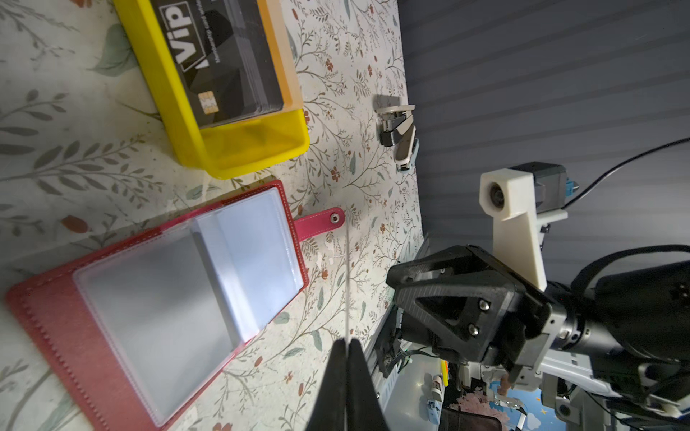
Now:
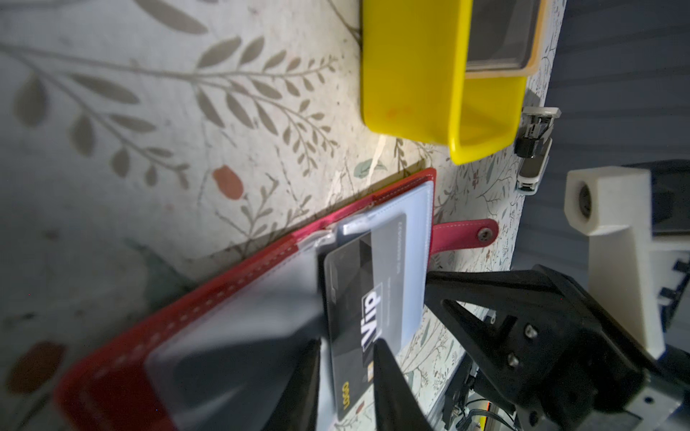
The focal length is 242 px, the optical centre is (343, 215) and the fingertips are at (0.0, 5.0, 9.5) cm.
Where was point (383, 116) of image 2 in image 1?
[187, 160]
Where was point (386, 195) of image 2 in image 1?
[217, 205]
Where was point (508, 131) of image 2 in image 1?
[302, 143]
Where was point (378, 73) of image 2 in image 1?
[173, 137]
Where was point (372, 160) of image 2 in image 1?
[202, 185]
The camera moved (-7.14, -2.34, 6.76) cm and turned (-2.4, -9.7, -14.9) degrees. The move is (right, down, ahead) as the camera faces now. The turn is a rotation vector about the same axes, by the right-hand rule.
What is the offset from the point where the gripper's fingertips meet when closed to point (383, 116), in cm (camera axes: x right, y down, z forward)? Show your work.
In image 1: (187, 160)
Lens distortion: small
With the camera's turn undone = (187, 160) rotated by (2.4, 9.7, 14.9) degrees = (256, 124)
Shift in x = 256 - 383 = -127 px
Pixels from centre = 256 - 343 = -87 px
Depth = (focal length · move right - pixels from centre · move ahead) / shift = (242 · (-7.14) - (-87) · 6.76) / (-127) = (-1727.88 - (-588.12)) / (-127) = -1139.76 / (-127) = 9.0 cm
Right of the camera ≈ 1.5 cm
Down from the camera ≈ -3.4 cm
From the fingertips = (right, down, depth) - fingertips = (1.5, -3.4, 9.0) - (0.0, 5.0, 9.5) = (1.5, -8.4, -0.5) cm
Between the fingers? no
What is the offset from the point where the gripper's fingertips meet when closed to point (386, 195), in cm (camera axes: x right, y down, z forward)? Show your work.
In image 1: (217, 205)
Lens distortion: small
With the camera's turn undone = (217, 205) rotated by (2.4, 9.7, 14.9) degrees = (272, 171)
Shift in x = 272 - 386 = -114 px
Pixels from centre = 272 - 343 = -71 px
Depth = (focal length · move right - pixels from centre · move ahead) / shift = (242 · (-7.14) - (-71) · 6.76) / (-114) = (-1727.88 - (-479.96)) / (-114) = -1247.92 / (-114) = 10.9 cm
Right of the camera = (x - centre x) · depth / focal length = (386 - 343) · 10.9 / 242 = 1.9 cm
Down from the camera = (y - centre y) · depth / focal length = (195 - 215) · 10.9 / 242 = -0.9 cm
From the fingertips = (right, down, depth) - fingertips = (1.9, -0.9, 10.9) - (0.0, 5.0, 9.5) = (1.9, -5.9, 1.4) cm
Between the fingers? no
